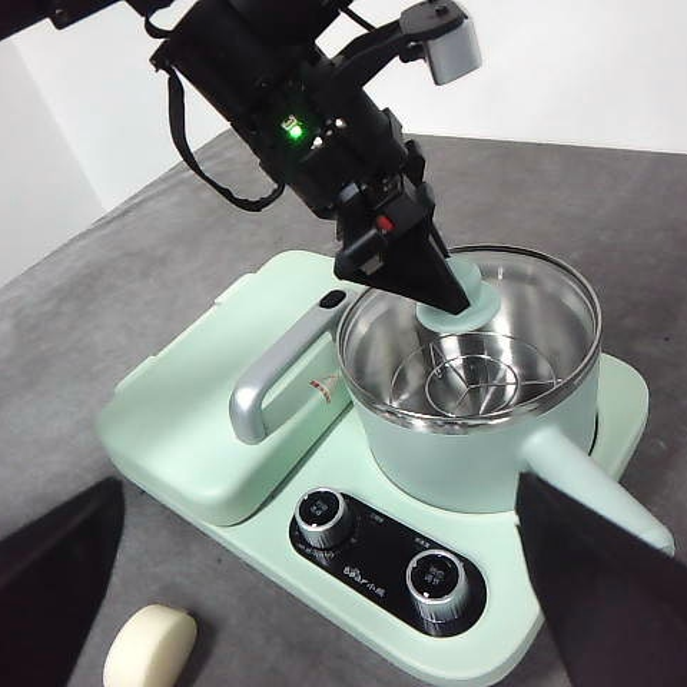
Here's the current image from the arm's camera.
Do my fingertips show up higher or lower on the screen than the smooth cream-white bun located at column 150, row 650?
higher

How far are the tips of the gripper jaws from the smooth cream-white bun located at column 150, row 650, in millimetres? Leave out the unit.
340

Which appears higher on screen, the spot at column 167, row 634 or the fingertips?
the fingertips

